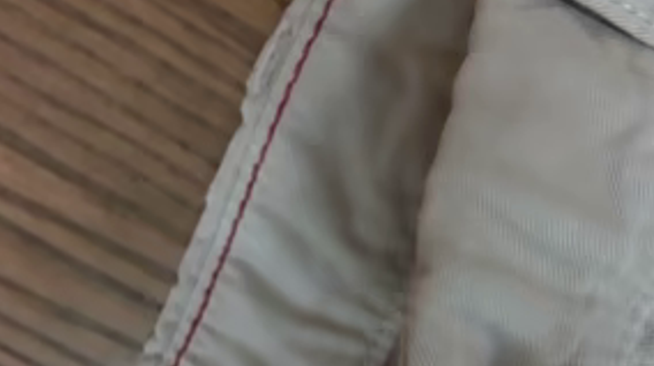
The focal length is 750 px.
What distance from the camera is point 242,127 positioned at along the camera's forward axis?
0.134m

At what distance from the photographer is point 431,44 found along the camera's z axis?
0.420 ft

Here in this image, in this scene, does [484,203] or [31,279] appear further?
[31,279]

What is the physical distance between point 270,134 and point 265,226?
0.016 metres

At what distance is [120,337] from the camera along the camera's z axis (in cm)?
14.3

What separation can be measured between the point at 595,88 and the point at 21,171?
0.101 m

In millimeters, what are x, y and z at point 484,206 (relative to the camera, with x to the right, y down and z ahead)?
(26, 4, 122)

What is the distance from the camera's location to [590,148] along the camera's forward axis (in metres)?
0.122

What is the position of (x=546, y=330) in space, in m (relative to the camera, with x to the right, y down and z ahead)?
(0.037, 0.025, 0.122)

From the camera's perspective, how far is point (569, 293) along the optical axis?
12.2 cm

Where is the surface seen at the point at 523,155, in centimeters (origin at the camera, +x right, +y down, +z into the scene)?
(3.3, -0.5, 12.2)

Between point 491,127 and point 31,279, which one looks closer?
point 491,127

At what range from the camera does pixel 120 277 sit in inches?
5.55

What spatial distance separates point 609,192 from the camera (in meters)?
0.122

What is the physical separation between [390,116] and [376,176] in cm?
1.1

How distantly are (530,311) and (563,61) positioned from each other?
43mm

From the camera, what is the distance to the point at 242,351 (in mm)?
139

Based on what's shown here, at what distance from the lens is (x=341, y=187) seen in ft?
0.436

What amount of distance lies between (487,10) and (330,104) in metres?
0.031
